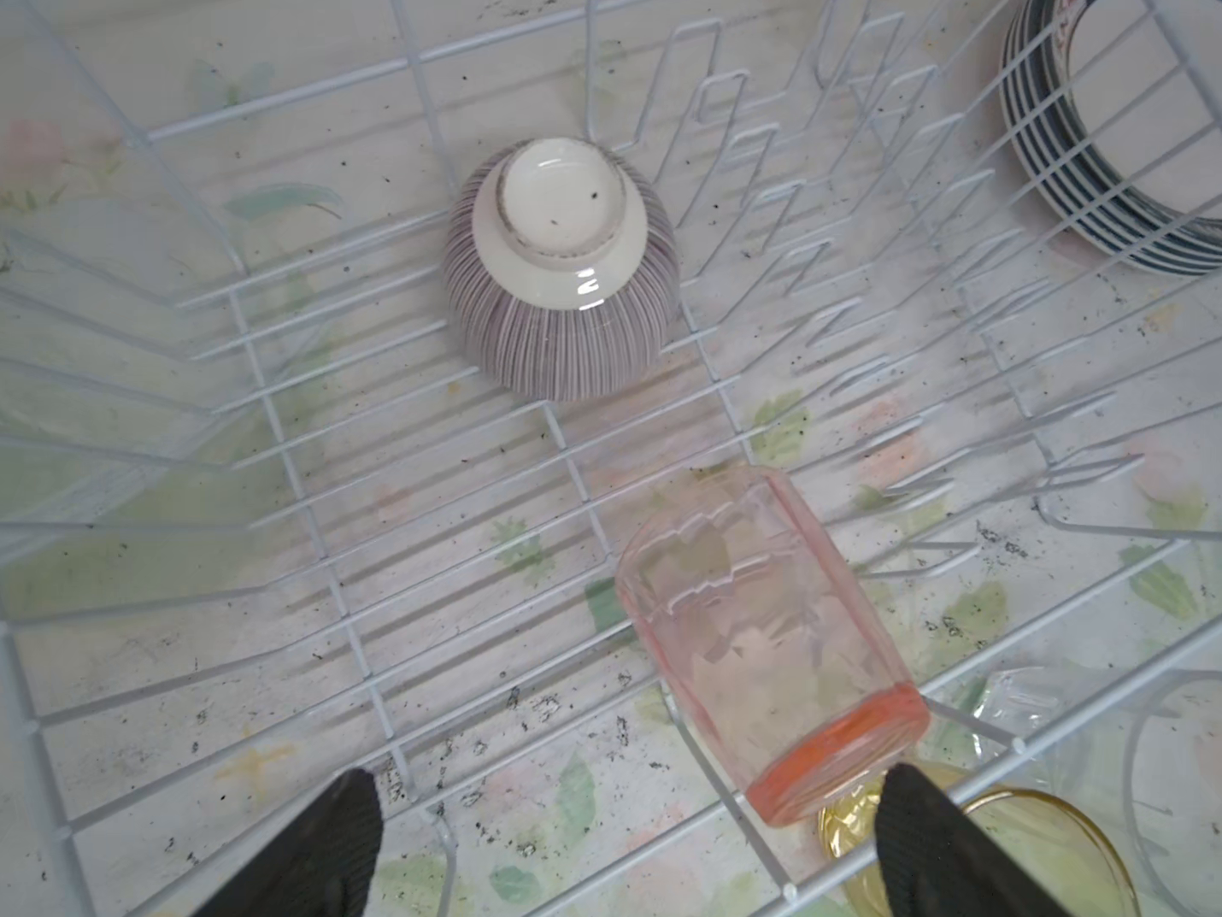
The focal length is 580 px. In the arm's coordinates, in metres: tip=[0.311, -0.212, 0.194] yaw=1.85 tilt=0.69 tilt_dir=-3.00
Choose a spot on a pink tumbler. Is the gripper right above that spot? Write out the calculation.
Pink tumbler: pixel (803, 724)
Where the gripper would land: (584, 683)
Error right in the picture: about 0.057 m
Error up in the picture: about 0.000 m
Picture right, in the arm's axes = (cos(yaw), sin(yaw)) = (cos(1.85), sin(1.85)) = (-0.276, 0.961)
Picture up, in the arm's axes = (-sin(yaw), cos(yaw)) = (-0.961, -0.276)
Move = error right * picture right + error up * picture up = 0.057 * (-0.276, 0.961) + 0.000 * (-0.961, -0.276) = (-0.016, 0.055) m
Target = tip + move = (0.311, -0.212) + (-0.016, 0.055) = (0.295, -0.157) m
Length of the move = sqrt((-0.016)^2 + 0.055^2) = 0.057 m
Lined up (within 0.02 m)? 0.057 >= 0.02, so no
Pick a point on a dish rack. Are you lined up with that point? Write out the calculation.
Dish rack: pixel (331, 582)
Where the gripper would land: (584, 683)
Error right in the picture: about -0.115 m
Error up in the picture: about 0.044 m
Picture right, in the arm's axes = (cos(yaw), sin(yaw)) = (cos(1.85), sin(1.85)) = (-0.276, 0.961)
Picture up, in the arm's axes = (-sin(yaw), cos(yaw)) = (-0.961, -0.276)
Move = error right * picture right + error up * picture up = -0.115 * (-0.276, 0.961) + 0.044 * (-0.961, -0.276) = (-0.011, -0.123) m
Target = tip + move = (0.311, -0.212) + (-0.011, -0.123) = (0.300, -0.335) m
Length of the move = sqrt((-0.011)^2 + (-0.123)^2) = 0.123 m
Lined up (within 0.02 m)? 0.123 >= 0.02, so no
